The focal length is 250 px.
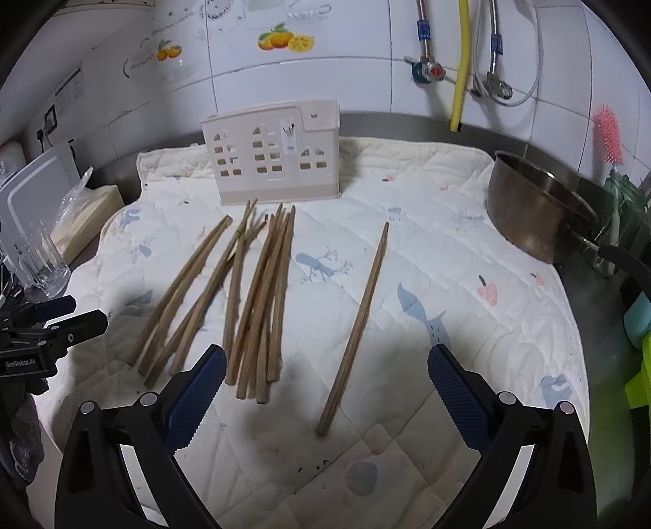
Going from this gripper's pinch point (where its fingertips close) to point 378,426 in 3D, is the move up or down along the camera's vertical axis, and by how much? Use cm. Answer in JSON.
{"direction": "down", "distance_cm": 5.8}

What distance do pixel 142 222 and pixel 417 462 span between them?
49.6cm

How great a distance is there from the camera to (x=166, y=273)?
255mm

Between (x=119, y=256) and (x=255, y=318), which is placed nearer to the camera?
(x=255, y=318)

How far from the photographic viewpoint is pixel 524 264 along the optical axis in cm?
23.2

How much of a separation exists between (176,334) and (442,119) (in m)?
0.514

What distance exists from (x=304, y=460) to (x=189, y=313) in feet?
0.529

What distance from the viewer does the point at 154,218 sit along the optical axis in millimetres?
358

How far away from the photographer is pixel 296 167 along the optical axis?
0.317 meters

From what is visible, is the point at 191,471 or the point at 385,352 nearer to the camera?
the point at 191,471

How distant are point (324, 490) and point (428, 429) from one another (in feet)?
0.248

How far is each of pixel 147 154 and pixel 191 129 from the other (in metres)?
0.111

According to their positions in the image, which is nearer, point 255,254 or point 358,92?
point 255,254

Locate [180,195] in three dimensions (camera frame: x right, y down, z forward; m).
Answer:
(-0.276, -0.157, 0.406)

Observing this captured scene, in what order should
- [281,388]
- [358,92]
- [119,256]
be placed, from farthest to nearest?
1. [358,92]
2. [119,256]
3. [281,388]

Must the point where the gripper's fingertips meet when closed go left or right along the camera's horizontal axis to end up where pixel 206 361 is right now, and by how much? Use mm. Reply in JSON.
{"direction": "left", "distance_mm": 49}

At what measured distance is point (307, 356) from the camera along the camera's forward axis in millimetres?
177

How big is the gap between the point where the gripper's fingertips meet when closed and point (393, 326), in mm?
82

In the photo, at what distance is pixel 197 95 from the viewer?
1.144ft

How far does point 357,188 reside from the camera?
0.374m

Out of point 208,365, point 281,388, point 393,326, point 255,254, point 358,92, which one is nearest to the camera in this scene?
point 208,365

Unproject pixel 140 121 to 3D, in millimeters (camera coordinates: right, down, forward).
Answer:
(-417, -352, 369)

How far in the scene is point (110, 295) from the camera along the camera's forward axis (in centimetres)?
23.1

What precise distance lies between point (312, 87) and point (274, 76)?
0.074 meters

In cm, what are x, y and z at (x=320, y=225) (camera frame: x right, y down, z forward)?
(-0.5, -6.3, 30.1)

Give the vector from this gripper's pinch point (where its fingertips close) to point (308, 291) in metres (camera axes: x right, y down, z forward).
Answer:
(-0.016, -0.023, 0.095)

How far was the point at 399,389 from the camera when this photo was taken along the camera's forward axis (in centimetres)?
15.3
